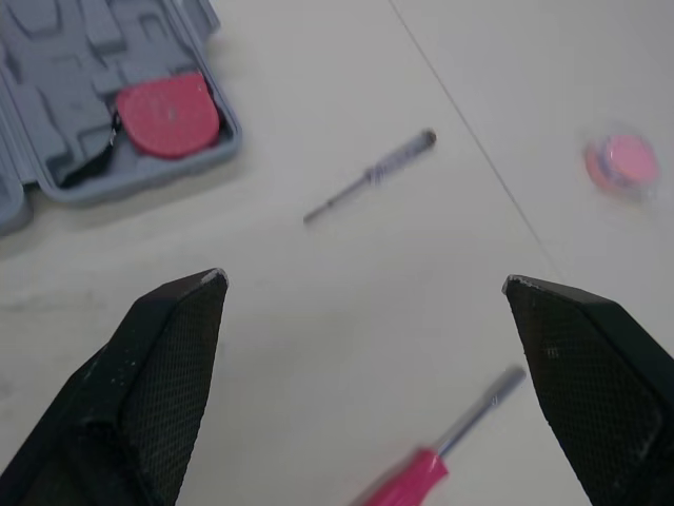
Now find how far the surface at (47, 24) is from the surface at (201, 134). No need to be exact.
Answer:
13cm
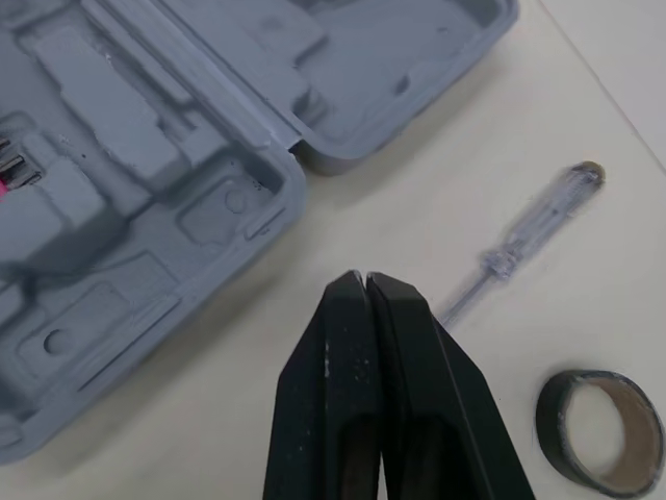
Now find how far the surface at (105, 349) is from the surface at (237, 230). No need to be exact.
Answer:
5cm
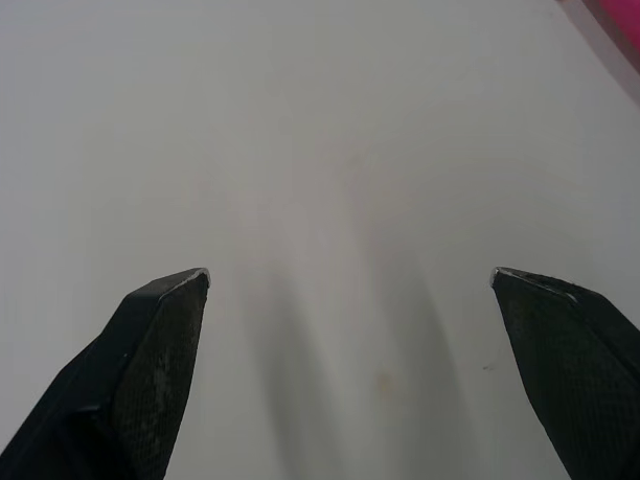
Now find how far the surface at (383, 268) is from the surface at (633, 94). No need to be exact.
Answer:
10cm
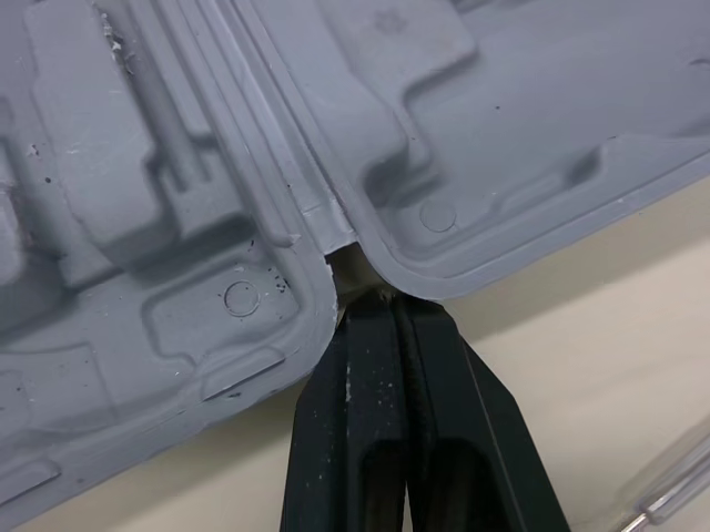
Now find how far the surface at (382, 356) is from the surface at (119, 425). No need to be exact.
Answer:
6cm
